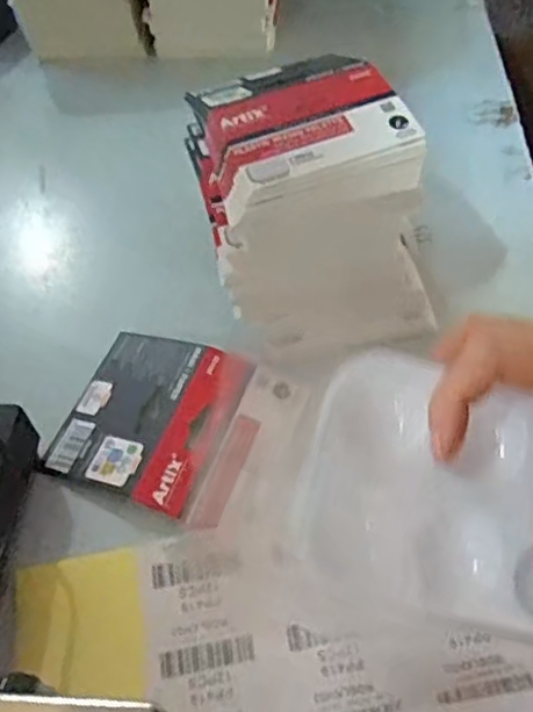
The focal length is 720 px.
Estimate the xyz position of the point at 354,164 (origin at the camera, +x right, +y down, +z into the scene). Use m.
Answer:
(0.046, -0.099, 0.367)

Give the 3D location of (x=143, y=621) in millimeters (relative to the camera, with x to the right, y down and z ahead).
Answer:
(-59, 126, 358)

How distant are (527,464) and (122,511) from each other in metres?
0.211

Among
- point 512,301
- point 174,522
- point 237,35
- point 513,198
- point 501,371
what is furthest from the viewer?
point 237,35

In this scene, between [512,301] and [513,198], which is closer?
[512,301]

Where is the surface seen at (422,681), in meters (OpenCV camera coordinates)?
(0.070, 0.145, 0.339)

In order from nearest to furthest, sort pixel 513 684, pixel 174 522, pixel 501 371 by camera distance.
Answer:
1. pixel 501 371
2. pixel 513 684
3. pixel 174 522

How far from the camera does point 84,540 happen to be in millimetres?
382

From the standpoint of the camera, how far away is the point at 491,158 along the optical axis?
1.766ft

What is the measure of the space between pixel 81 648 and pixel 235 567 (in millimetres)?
79

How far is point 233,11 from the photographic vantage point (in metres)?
0.604

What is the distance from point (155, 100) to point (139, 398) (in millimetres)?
310

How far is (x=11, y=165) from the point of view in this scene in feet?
1.891

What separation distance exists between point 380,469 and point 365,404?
0.025m

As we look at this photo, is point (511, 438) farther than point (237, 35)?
No

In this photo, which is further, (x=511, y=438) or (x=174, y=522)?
(x=174, y=522)

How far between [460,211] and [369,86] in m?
0.147

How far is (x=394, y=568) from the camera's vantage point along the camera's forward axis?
273 millimetres

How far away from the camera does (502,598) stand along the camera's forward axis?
0.279m

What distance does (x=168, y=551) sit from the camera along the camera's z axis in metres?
0.373

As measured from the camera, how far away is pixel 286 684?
1.121ft

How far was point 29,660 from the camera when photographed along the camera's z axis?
347mm

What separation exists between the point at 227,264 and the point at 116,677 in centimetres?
20.6
